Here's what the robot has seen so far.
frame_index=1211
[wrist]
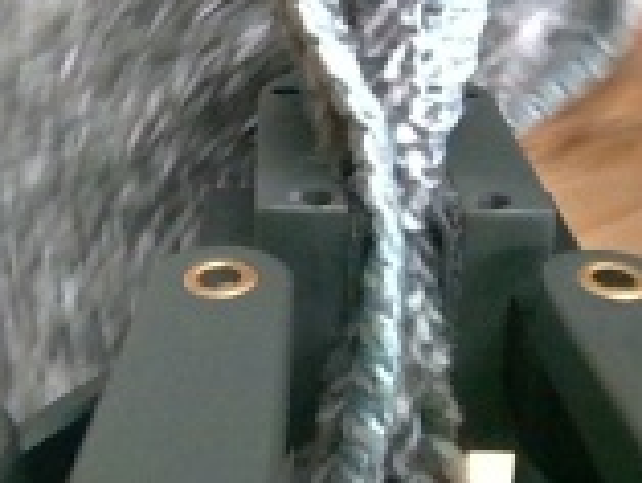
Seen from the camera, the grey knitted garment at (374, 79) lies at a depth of 4 inches.
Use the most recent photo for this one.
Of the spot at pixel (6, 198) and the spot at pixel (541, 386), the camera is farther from the spot at pixel (6, 198).
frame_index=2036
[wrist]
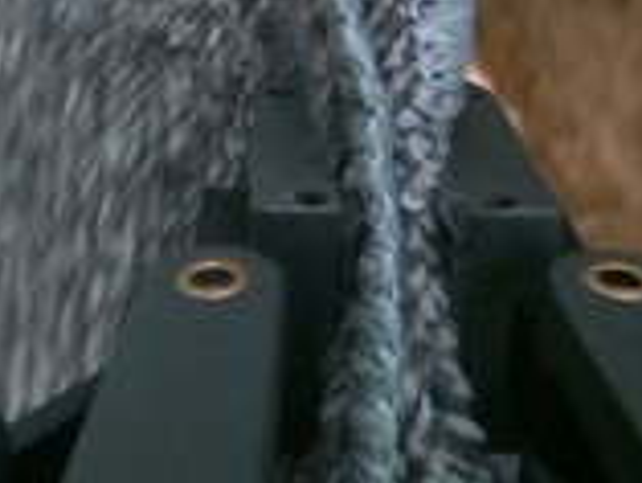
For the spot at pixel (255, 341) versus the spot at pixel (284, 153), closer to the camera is the spot at pixel (255, 341).
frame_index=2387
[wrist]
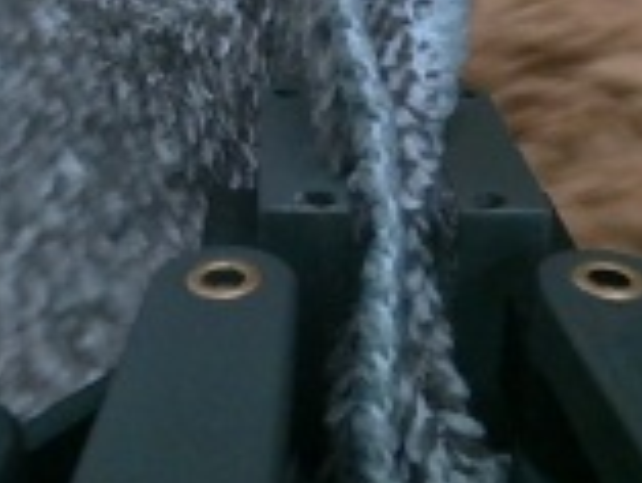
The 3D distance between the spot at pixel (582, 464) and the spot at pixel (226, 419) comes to 1 inch.
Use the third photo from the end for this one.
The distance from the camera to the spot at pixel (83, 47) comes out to 6 inches.
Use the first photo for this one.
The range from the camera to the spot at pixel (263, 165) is 4 inches.
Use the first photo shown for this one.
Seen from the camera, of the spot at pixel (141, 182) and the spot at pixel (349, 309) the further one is the spot at pixel (141, 182).
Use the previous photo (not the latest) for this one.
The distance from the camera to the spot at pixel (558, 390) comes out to 3 inches.
